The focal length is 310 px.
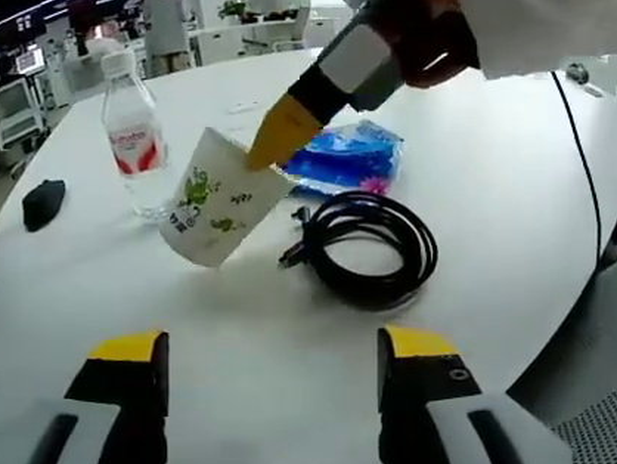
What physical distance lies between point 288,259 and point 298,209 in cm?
5.3

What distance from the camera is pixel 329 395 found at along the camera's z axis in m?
0.175

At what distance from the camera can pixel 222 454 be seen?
0.469 ft

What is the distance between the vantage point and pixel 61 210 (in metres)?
0.320

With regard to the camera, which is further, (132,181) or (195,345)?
(132,181)

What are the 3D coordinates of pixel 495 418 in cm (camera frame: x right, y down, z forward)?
(4.8, 4.8, 5.7)

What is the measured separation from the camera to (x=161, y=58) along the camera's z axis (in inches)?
89.49

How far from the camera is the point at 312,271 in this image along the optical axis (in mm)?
253

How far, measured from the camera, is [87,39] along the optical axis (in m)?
1.708

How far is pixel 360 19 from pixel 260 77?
2.333 feet

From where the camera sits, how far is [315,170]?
1.082 ft

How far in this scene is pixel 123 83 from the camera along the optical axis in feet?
0.691

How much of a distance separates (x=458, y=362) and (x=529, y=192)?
0.336 m

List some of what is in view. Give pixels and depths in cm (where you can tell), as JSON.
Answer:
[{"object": "blue packet", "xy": [350, 157], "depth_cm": 32.0}, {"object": "coiled black cable", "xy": [371, 244]}, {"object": "black mouse", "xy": [45, 201], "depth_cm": 29.8}, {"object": "clear water bottle", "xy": [133, 139]}, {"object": "white paper cup", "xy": [217, 201], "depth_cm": 18.4}, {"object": "white round table", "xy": [279, 331], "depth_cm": 21.1}]

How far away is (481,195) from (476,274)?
0.412 feet

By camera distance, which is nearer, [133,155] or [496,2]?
[496,2]

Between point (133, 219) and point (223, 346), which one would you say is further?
point (133, 219)

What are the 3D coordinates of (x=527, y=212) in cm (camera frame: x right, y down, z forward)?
(25.4, -1.4, 29.4)
